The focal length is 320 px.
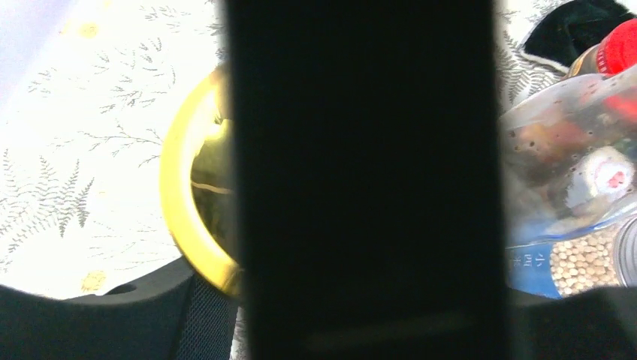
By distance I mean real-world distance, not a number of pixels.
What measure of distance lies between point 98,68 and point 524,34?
47.0 cm

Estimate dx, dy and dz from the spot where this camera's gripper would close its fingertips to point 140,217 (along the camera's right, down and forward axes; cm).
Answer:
(-16.4, 1.3, 14.7)

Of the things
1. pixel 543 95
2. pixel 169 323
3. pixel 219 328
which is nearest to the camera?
pixel 169 323

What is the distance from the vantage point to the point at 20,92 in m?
0.333

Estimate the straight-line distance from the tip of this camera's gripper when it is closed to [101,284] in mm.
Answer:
241

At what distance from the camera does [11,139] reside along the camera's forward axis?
31.7cm

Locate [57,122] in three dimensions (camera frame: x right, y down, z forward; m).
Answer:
(-0.266, -0.062, 0.323)

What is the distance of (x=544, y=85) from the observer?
1.120 feet

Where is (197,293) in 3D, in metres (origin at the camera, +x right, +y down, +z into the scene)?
(-0.030, 0.027, 0.079)

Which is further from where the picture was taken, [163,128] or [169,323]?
[163,128]

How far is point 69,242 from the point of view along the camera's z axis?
0.290 meters

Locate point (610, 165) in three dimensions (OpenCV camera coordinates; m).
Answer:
(0.088, -0.005, 0.096)

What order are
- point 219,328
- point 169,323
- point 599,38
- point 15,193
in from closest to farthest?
point 169,323 < point 219,328 < point 15,193 < point 599,38

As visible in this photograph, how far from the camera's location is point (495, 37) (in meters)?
0.356

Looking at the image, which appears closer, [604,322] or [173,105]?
[604,322]

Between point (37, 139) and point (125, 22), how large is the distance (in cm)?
15.6

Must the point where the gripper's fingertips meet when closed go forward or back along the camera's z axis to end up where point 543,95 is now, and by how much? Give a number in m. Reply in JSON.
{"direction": "back", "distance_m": 0.030}

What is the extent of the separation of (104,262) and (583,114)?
13.56 inches

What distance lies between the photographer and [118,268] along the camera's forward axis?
28.4 centimetres

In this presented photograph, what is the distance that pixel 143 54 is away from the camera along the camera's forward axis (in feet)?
1.137

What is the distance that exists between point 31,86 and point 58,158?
9.3 cm

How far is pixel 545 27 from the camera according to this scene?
0.346 m

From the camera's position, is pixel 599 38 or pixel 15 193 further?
pixel 599 38

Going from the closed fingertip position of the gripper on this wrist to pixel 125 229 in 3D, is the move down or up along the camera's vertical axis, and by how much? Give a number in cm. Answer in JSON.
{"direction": "down", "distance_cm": 2.4}

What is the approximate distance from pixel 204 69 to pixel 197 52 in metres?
0.024

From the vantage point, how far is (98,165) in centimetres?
31.0

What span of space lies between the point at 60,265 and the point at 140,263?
0.232 feet
